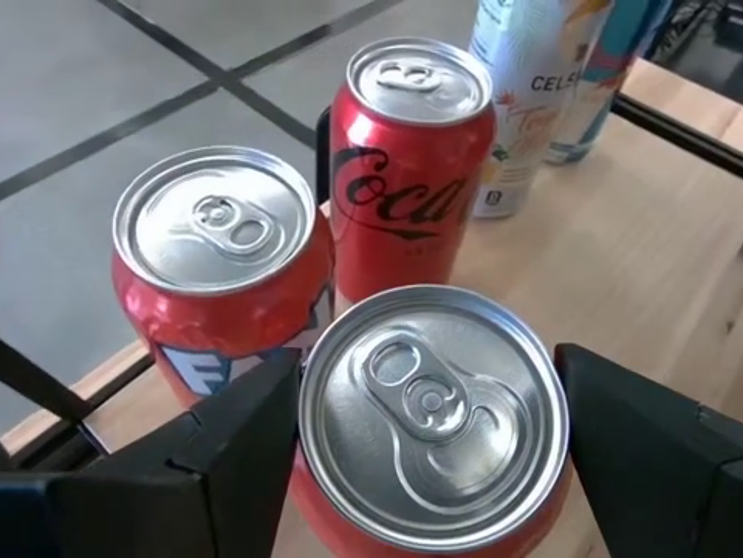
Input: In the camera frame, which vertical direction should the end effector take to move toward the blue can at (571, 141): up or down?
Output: up
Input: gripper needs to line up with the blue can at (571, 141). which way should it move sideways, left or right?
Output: right
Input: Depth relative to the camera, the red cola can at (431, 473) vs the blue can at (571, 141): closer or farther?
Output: closer
